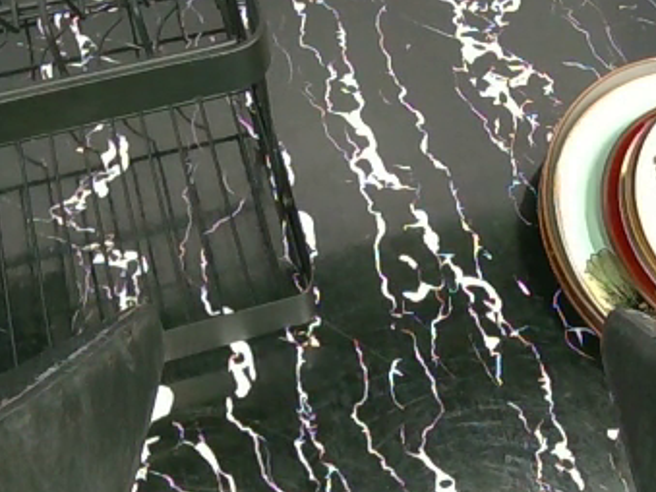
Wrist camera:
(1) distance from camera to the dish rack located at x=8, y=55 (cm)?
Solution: It's 51 cm away.
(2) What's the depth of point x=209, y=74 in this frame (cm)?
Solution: It's 21 cm away.
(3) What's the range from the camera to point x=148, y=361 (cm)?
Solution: Somewhere near 14 cm.
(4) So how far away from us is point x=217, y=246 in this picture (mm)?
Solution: It's about 450 mm away.
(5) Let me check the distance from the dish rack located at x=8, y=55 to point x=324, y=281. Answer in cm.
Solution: Approximately 26 cm.
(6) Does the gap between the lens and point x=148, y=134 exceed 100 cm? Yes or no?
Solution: no
